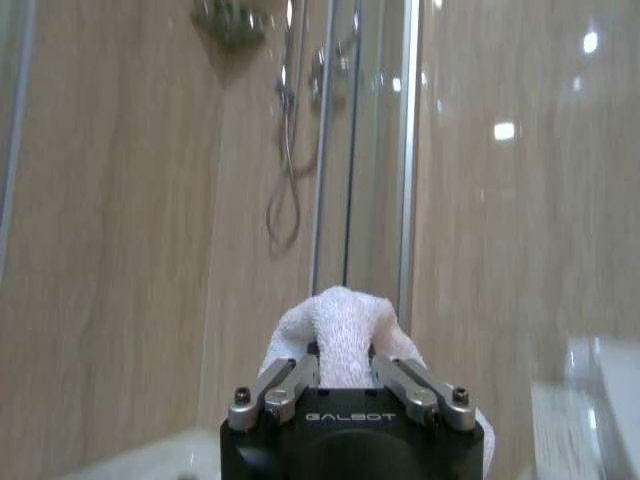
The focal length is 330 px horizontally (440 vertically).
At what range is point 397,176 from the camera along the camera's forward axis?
41.29 inches

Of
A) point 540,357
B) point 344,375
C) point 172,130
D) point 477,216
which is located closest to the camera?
point 344,375

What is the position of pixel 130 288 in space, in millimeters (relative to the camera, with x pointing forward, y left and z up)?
(1157, 694, -124)

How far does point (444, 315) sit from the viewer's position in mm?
952

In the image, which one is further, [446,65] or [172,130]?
[172,130]

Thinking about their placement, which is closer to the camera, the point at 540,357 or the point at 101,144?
the point at 540,357

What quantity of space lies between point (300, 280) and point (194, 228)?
53.2 cm

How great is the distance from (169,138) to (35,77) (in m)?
0.447

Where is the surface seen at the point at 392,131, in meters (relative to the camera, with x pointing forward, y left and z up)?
(1.076, -0.222, 0.273)

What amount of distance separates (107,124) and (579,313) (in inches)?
56.91

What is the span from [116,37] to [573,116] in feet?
4.632

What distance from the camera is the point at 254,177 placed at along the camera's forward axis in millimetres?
1358

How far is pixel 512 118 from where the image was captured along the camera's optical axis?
0.942 m

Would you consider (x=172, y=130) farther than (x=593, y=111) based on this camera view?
Yes

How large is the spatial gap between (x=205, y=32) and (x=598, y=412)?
5.131 ft

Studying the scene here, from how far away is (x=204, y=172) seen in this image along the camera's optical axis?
4.679ft

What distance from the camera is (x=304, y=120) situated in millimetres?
1282

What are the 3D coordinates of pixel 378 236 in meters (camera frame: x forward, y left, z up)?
(1.058, -0.173, 0.014)

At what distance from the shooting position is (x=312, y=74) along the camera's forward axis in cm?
128.9

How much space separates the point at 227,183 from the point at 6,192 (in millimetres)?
879

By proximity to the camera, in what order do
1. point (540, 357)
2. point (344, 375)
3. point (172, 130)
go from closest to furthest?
point (344, 375) → point (540, 357) → point (172, 130)

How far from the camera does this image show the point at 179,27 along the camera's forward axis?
51.14 inches

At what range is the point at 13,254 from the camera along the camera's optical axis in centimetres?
83.9
